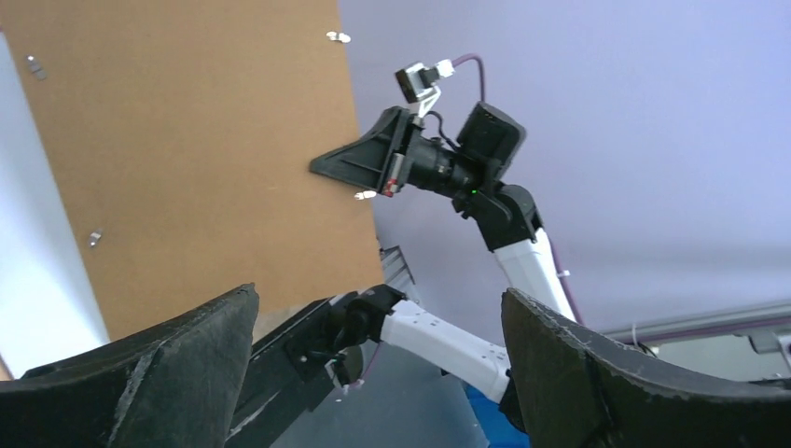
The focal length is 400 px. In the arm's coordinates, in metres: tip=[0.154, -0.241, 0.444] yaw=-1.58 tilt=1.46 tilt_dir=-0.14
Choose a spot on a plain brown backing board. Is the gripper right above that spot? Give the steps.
Plain brown backing board: at (190, 100)
Going straight down, the gripper lands at: (38, 401)
Offset right in the image ≈ -0.021 m, after correcting for the viewing angle (in raw pixels, the point is right of the landing spot)
Offset up in the image ≈ 0.269 m
Image right, in the arm's axes = (cos(yaw), sin(yaw)) = (cos(-1.58), sin(-1.58)) = (-0.009, -1.000)
Image up, in the arm's axes = (-sin(yaw), cos(yaw)) = (1.000, -0.009)
Move = offset right × image right + offset up × image up = -0.021 × (-0.009, -1.000) + 0.269 × (1.000, -0.009) = (0.269, 0.019) m
Goal = tip + move = (0.154, -0.241) + (0.269, 0.019) = (0.423, -0.222) m
Length of the move = √(0.269² + 0.019²) = 0.270 m
Lined up (within 0.02 m)? 0.270 ≥ 0.02, so no
